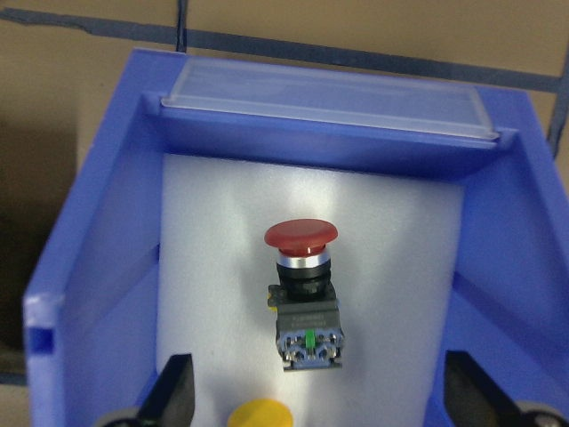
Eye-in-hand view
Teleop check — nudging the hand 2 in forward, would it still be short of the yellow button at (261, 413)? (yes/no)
Yes.
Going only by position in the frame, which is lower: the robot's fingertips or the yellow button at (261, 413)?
In the frame, the yellow button at (261, 413) appears lower than the robot's fingertips.
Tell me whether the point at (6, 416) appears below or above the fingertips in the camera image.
In the camera image, the point at (6, 416) is below the fingertips.
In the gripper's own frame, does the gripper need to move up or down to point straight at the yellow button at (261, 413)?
It's down.
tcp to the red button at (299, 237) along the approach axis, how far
The red button at (299, 237) is 5.1 cm ahead.
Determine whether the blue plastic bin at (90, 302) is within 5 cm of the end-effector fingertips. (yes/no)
No.
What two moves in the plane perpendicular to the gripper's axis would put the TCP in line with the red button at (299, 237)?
Move 0.6 cm to the left and 4.2 cm up.
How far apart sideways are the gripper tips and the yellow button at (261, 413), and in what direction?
My estimate is 2.7 cm to the left.
